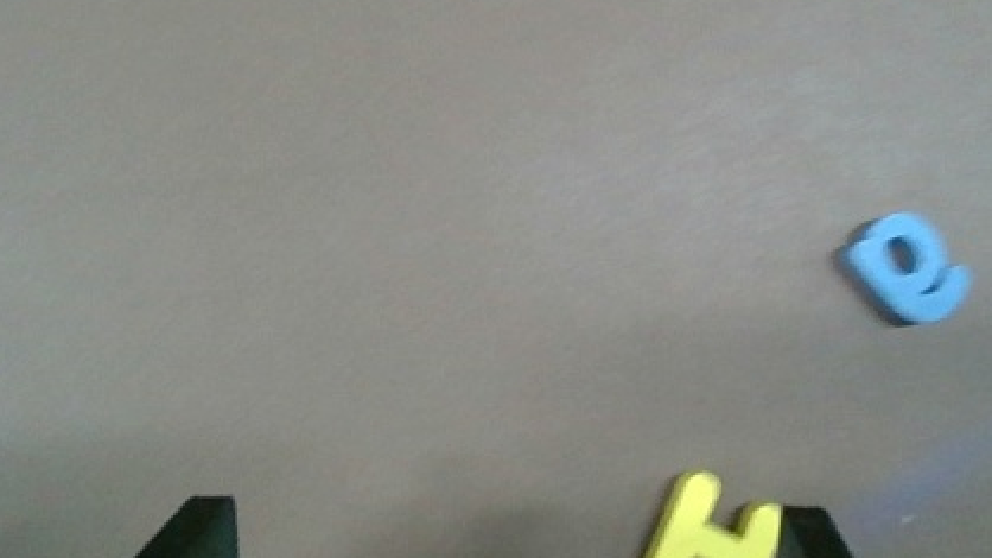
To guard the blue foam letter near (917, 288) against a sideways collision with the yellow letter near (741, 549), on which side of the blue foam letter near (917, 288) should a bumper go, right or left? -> left
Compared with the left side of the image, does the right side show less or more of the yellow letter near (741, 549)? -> more
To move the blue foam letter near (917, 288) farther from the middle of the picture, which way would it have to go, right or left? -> right
